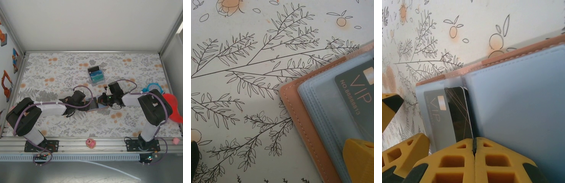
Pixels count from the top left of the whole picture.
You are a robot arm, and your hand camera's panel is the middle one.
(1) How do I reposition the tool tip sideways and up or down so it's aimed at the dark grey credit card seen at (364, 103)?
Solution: 6.3 cm right / 2.1 cm up.
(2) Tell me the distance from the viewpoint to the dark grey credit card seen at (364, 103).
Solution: 10.0 cm.
